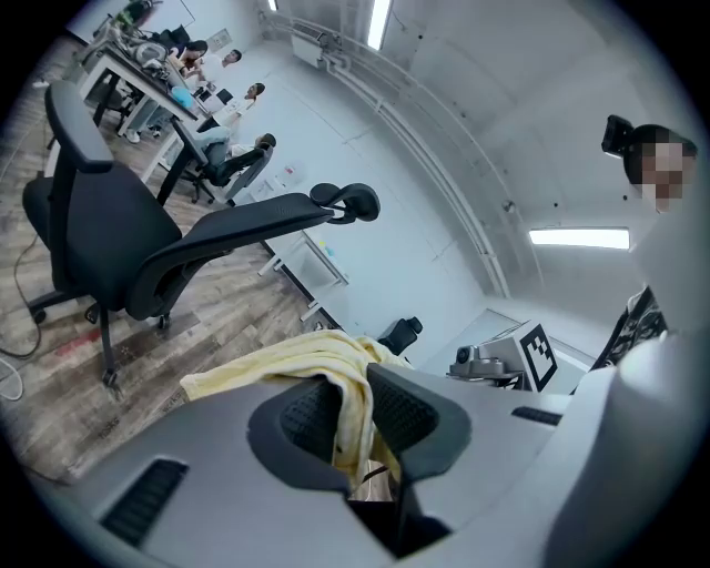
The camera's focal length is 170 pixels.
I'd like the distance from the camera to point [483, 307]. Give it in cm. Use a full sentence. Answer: From where the picture was taken, point [483, 307] is about 270 centimetres away.
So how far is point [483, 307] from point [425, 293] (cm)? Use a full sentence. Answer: The direct distance between point [483, 307] and point [425, 293] works out to 125 centimetres.
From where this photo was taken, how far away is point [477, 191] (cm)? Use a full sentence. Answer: As far as I can tell, point [477, 191] is 225 centimetres from the camera.
